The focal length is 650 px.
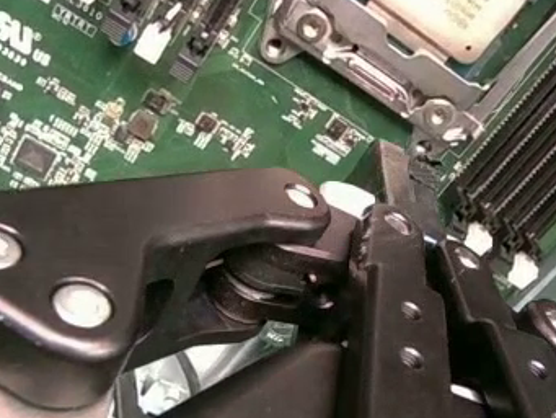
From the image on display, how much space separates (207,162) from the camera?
0.212 m

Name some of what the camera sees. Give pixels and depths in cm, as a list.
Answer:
- cpu cover (382, 77): 18.9 cm

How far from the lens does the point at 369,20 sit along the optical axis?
0.180m

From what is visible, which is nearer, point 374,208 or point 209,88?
point 374,208

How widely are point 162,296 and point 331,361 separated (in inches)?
1.10

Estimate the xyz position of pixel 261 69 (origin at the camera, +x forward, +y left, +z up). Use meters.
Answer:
(0.197, 0.005, 0.042)

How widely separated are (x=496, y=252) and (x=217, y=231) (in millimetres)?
135

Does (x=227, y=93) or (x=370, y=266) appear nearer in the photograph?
(x=370, y=266)

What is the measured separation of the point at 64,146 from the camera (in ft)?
0.698

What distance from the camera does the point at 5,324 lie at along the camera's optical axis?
0.066 m

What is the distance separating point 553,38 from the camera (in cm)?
18.5

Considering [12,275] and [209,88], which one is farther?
[209,88]

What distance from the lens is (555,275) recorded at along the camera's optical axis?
0.216 meters

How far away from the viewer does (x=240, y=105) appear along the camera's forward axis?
0.202 meters

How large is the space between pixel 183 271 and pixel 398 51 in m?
0.115

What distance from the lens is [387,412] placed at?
71mm

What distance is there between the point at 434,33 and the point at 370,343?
4.84 inches

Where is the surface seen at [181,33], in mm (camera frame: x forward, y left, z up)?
(183, 26, 49)
